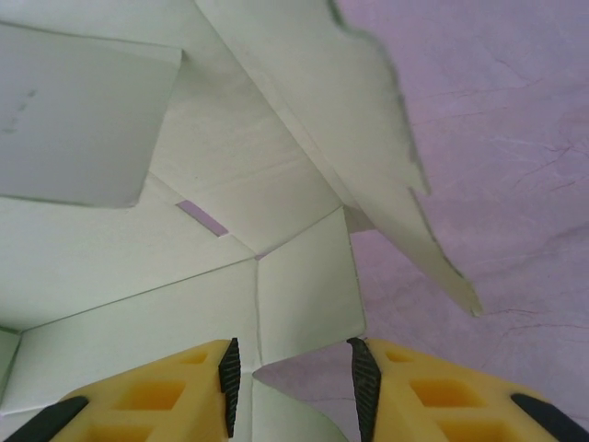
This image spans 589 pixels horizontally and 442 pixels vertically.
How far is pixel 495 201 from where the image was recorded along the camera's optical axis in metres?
0.157

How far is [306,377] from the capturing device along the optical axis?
18.1 centimetres

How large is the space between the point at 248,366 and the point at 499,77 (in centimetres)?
16.8

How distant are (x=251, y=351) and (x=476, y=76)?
6.38 inches

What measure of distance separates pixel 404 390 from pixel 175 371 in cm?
4.4

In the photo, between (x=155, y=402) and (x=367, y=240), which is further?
(x=367, y=240)

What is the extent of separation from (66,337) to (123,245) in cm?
7.6

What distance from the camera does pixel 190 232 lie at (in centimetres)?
12.7

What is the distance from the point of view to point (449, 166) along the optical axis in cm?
17.0

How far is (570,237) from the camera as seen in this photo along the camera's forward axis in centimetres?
14.1

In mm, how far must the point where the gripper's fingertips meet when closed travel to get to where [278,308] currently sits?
32

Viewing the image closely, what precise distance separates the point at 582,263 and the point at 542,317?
0.083ft

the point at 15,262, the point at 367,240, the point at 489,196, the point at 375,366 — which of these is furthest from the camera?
the point at 367,240

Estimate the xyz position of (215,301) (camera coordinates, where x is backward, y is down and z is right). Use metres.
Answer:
(-0.142, 0.031, -0.029)

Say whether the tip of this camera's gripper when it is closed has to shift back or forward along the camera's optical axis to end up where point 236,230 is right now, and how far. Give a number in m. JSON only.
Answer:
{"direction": "forward", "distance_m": 0.035}

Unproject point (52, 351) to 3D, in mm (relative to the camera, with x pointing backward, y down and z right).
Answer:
(-170, 61, -112)

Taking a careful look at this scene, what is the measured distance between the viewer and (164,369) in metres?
0.073

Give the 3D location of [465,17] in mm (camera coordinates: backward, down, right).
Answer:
(-183, -105, 90)

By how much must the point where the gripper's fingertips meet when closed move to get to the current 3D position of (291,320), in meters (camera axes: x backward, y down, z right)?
(-0.024, -0.003, -0.001)

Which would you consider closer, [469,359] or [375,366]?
[375,366]

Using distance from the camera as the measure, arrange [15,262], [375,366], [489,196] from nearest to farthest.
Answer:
[375,366] < [15,262] < [489,196]

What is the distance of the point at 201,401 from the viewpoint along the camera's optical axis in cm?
6.2

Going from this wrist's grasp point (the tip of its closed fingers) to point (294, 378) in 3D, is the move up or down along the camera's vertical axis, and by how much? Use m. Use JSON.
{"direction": "down", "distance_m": 0.044}

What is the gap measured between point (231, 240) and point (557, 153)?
0.139 meters

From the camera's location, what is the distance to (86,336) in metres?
0.164

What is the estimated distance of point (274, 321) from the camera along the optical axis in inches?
4.84

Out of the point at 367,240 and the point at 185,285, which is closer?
the point at 185,285
